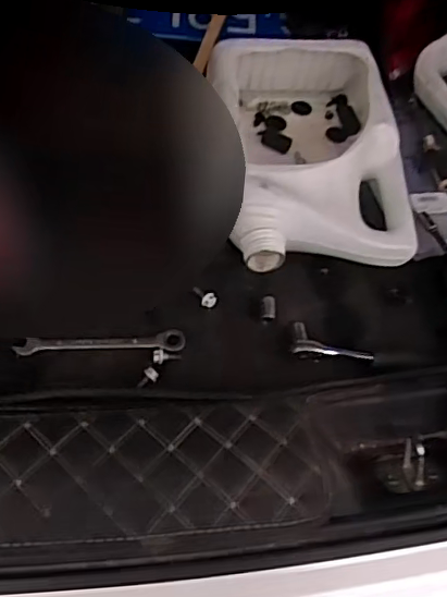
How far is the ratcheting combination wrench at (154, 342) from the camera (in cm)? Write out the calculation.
Edges: (12, 347), (185, 344)
True size parallel to the image plane ≈ 17.4 cm
Apparent size = √((185 - 12)² + (347 - 344)²) = 173 px
Focal length ≈ 610 px
Depth = focal length × true size / apparent size = 610 × 17.4 / 173 = 61.4 cm
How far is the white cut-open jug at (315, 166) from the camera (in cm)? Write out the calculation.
Edges: (266, 38), (266, 272)
True size parallel to the image plane ≈ 27.5 cm
Apparent size = 272 - 38 = 234 px
Depth = focal length × true size / apparent size = 610 × 27.5 / 234 = 71.7 cm
